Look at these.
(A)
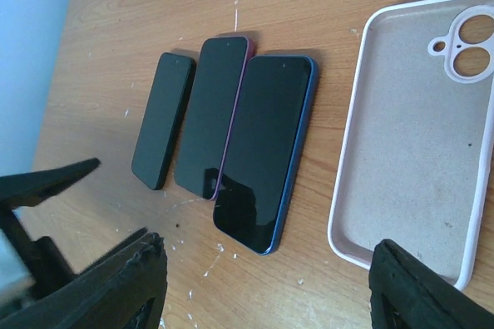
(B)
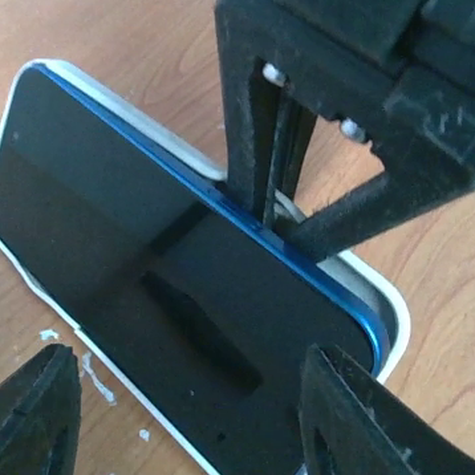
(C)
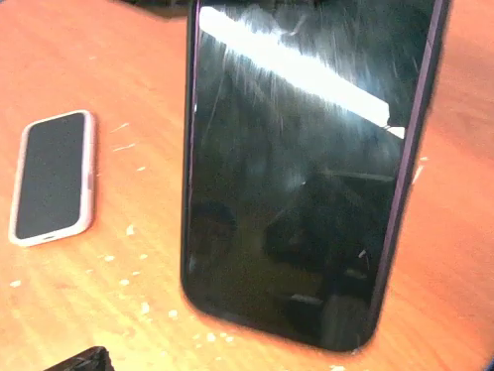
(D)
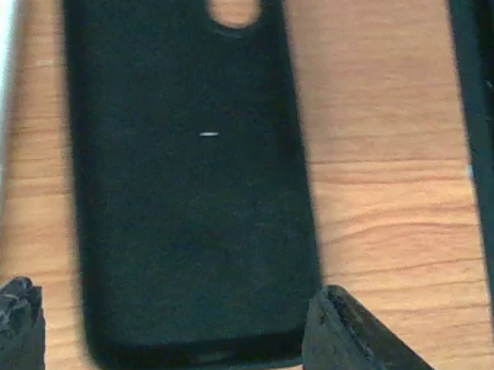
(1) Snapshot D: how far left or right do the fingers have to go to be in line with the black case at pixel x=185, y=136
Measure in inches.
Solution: 0.1 in right
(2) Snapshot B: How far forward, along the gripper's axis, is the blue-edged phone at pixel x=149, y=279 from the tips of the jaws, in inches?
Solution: 2.3 in
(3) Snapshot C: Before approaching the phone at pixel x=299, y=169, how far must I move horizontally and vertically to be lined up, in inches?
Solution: 0.1 in left and 1.4 in up
